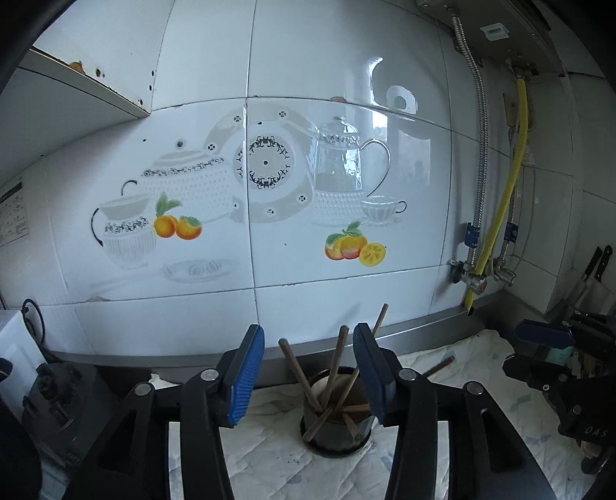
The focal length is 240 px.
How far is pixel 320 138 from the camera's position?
0.882ft

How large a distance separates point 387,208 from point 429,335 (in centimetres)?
27.9

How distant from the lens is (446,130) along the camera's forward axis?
303 mm

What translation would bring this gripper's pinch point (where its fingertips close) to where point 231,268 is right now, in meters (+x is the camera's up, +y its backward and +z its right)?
(0.033, -0.171, -0.101)

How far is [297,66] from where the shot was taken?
22.3 cm

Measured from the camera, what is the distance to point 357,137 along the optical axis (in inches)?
10.98

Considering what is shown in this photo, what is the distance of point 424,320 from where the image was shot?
0.421 meters

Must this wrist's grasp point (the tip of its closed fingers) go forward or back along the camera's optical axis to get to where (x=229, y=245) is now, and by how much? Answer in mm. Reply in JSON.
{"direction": "forward", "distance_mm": 159}

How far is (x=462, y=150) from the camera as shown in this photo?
32.5 centimetres

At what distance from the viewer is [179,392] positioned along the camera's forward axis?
0.226 ft

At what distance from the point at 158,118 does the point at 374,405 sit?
0.338 metres

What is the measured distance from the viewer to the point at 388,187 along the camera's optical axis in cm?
31.7

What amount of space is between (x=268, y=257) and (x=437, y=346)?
0.409m

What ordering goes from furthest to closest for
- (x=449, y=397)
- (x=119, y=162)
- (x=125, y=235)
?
(x=125, y=235) > (x=119, y=162) > (x=449, y=397)

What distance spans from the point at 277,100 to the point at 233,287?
0.831 feet

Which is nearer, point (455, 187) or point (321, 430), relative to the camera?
point (321, 430)

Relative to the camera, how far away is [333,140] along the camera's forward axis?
274mm

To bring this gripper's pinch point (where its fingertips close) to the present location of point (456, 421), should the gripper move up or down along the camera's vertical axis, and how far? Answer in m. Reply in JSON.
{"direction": "down", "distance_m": 0.018}

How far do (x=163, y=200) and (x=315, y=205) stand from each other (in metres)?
0.196

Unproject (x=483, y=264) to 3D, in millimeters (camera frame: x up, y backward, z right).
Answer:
(7, -412, 381)

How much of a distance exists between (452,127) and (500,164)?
7.23 inches

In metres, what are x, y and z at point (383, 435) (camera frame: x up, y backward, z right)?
(-0.277, -0.302, 0.123)

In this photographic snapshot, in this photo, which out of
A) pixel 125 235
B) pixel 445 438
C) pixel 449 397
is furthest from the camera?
pixel 445 438

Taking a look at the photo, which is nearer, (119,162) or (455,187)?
(119,162)

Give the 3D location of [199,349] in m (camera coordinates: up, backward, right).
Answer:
(-0.132, -0.333, -0.173)

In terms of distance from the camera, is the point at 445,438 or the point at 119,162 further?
the point at 445,438

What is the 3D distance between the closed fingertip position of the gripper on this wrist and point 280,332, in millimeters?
243
